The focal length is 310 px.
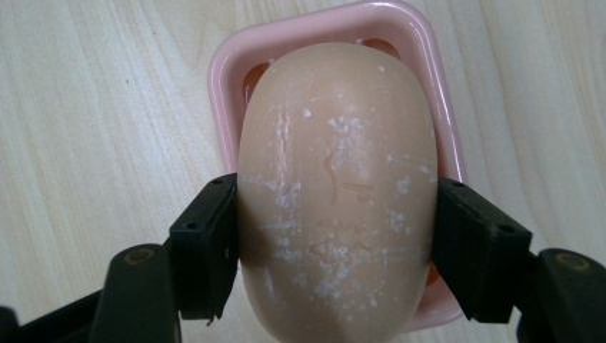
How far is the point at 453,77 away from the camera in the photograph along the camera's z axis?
14.3 centimetres

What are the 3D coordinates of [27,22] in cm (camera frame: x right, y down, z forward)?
(-12.9, -7.0, 14.6)

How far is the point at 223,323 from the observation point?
0.15 m

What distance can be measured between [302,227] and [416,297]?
1.42 inches

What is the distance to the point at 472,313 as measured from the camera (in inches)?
2.74

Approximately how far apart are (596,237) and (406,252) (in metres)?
0.13

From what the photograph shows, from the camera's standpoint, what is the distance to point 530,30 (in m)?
0.14

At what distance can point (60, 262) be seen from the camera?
149 mm

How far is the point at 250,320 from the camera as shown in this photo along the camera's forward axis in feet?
0.49

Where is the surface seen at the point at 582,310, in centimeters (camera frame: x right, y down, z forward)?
(4.5, 2.3, 5.0)

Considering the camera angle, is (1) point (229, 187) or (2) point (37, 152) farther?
(2) point (37, 152)

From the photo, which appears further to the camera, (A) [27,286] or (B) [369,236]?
(A) [27,286]

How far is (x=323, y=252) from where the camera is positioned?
7.0 centimetres

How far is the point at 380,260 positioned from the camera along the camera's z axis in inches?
2.80

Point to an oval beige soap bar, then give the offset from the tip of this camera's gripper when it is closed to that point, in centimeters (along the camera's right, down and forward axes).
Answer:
(336,193), offset (-0.1, -0.2, -4.3)

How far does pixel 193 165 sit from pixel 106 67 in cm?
6.2

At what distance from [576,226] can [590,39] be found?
8.6 centimetres
